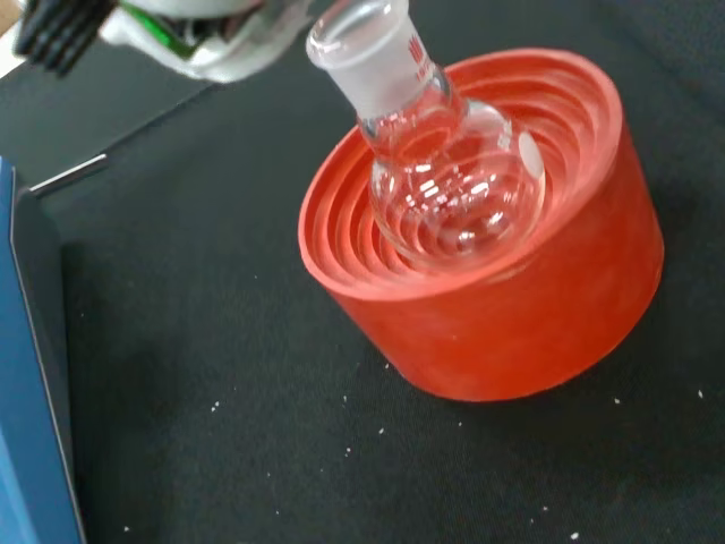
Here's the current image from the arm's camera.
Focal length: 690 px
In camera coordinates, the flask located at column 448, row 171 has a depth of 0.185 m.
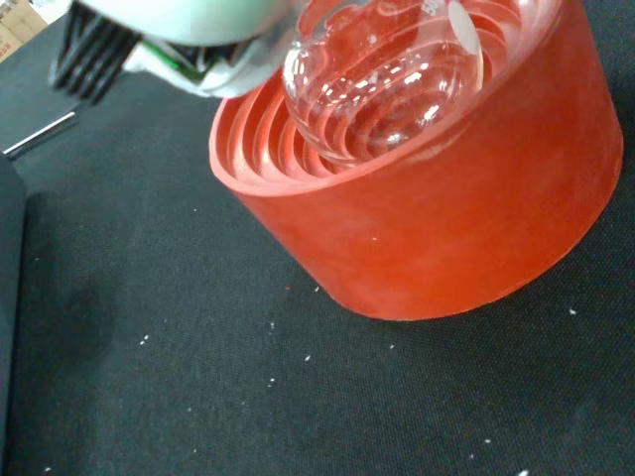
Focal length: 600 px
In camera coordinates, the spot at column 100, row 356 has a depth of 0.216 m.
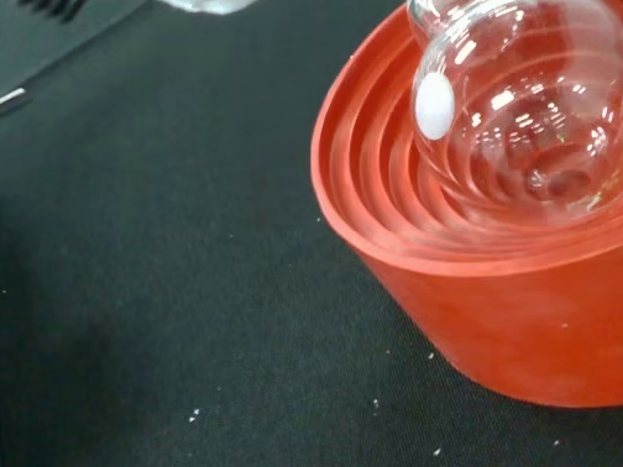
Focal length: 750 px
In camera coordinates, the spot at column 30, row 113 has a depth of 0.383 m.
